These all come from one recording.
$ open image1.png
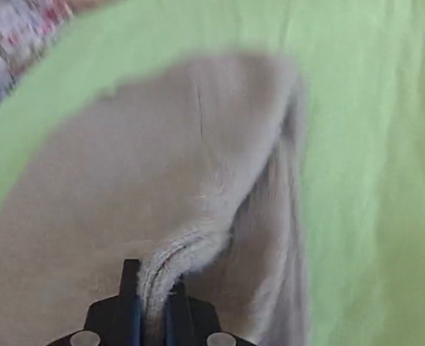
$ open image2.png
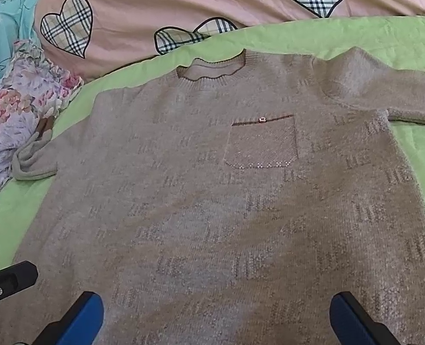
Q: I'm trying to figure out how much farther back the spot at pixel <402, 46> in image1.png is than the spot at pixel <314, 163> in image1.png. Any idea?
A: 4.9 cm.
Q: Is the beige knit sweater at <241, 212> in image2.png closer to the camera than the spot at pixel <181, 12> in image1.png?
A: Yes.
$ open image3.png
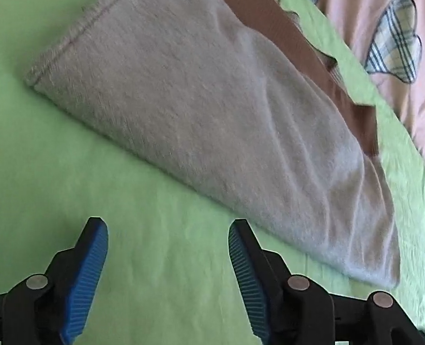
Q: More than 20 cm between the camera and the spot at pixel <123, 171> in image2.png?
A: Yes.
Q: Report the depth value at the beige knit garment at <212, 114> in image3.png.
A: 18.6 cm.
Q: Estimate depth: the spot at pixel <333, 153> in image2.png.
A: 25.5 cm.
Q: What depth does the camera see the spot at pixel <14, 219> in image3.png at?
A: 9.9 cm.
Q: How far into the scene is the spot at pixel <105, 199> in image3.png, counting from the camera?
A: 13.0 cm.
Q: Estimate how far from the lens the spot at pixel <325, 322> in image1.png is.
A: 18.4 cm.
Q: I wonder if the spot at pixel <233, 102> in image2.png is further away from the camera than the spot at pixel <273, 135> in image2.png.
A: Yes.
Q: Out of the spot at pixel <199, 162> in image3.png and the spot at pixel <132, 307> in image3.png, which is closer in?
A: The spot at pixel <132, 307> in image3.png.
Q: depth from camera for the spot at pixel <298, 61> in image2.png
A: 40.3 cm.
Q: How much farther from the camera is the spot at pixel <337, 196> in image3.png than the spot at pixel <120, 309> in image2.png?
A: 8.9 cm.
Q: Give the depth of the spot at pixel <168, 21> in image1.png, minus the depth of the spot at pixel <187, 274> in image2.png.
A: 29.1 cm.
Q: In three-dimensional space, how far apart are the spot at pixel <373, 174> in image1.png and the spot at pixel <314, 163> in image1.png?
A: 4.5 cm.
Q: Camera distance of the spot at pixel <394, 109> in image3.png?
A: 64.9 cm.
